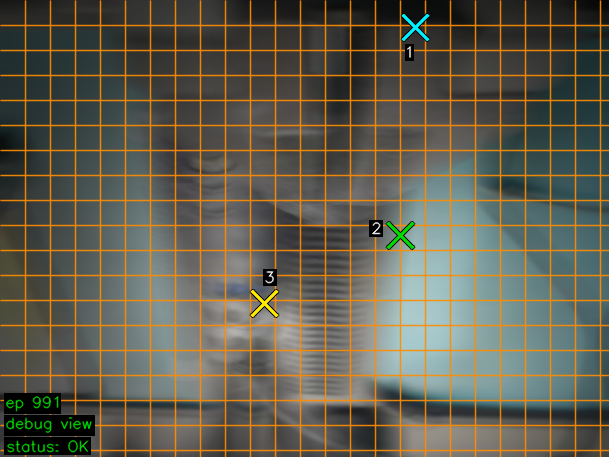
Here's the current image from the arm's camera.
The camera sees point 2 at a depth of 22.3 inches.
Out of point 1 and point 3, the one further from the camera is point 3.
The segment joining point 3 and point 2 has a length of 10.5 inches.
